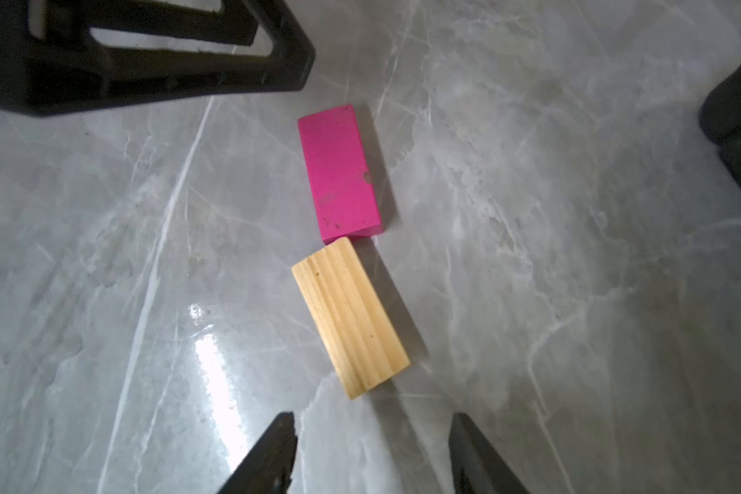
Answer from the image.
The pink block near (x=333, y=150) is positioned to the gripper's left.
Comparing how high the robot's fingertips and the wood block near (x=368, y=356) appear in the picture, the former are lower.
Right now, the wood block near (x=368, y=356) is 31 millimeters from the gripper tips.
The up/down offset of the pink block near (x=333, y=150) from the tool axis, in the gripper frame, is 69 millimeters up.
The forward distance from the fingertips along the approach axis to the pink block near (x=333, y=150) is 85 millimeters.
